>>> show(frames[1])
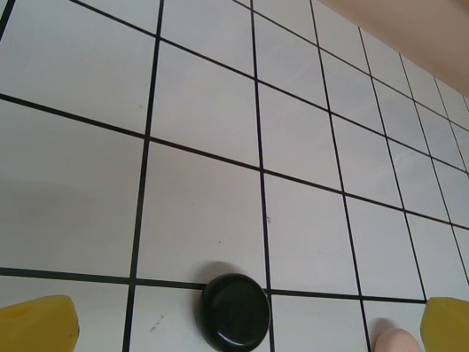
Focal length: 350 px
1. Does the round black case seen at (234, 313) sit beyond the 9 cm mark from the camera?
Yes.
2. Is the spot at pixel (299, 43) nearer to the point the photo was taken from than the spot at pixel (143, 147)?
No.
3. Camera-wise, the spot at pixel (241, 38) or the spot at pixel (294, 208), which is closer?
The spot at pixel (294, 208).
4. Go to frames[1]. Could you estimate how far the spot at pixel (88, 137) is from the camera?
22.9 cm.
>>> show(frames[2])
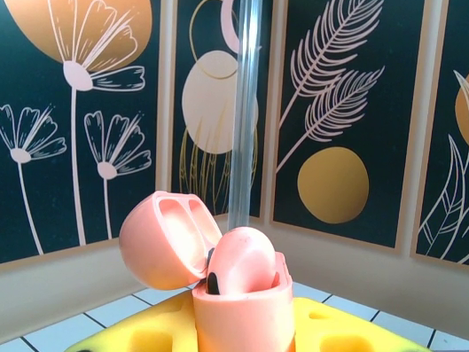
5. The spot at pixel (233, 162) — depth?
95.0 cm.
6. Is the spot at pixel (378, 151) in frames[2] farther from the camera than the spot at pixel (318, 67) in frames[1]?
Yes.
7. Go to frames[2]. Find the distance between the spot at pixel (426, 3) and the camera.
66.7 cm.
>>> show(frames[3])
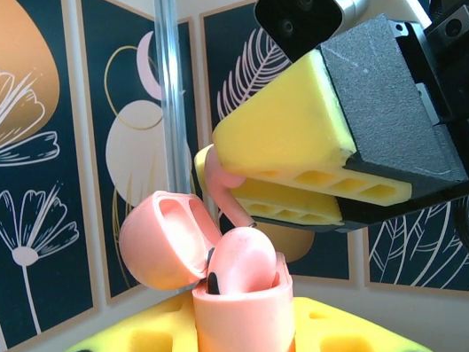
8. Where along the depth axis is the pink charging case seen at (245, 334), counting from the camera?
6.3 cm.
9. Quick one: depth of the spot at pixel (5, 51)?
55.9 cm.
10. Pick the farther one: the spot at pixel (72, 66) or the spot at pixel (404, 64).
The spot at pixel (72, 66).
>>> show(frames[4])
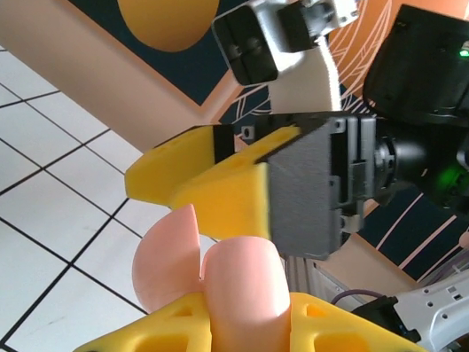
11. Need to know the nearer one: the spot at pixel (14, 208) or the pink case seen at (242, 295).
The pink case seen at (242, 295).
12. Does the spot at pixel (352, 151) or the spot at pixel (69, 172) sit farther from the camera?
The spot at pixel (69, 172).
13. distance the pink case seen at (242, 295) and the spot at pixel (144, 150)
65.0 cm.
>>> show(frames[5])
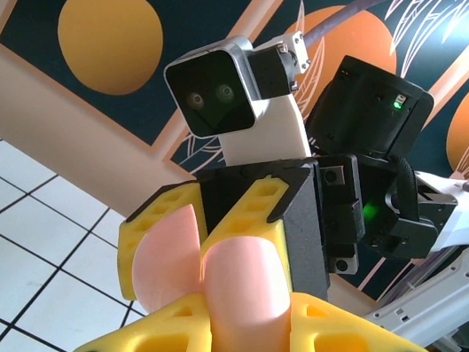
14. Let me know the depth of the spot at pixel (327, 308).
7.9 cm.
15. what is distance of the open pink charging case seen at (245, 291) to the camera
7.6 cm.
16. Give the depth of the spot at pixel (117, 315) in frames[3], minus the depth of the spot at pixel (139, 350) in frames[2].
65.5 cm.
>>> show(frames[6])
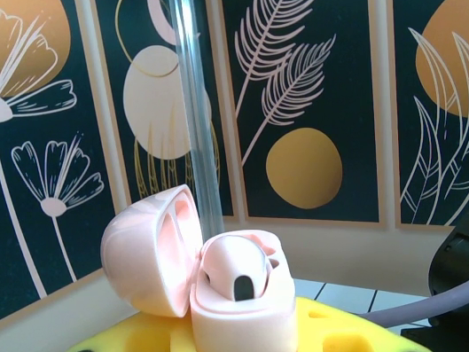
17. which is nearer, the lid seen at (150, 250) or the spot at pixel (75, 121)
The lid seen at (150, 250).
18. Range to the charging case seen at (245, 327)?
5.9 cm.
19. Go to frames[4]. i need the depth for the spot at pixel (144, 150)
69.7 cm.
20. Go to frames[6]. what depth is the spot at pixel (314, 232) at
78.3 cm.
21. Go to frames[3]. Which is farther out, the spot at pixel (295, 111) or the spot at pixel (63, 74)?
The spot at pixel (63, 74).
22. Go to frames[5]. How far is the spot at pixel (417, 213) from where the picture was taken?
24.9 cm.
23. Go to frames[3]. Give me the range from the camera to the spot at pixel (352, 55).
10.1 cm.
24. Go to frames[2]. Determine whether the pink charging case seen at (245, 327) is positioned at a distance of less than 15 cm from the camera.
Yes.
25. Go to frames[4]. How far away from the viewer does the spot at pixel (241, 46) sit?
19.3 cm.
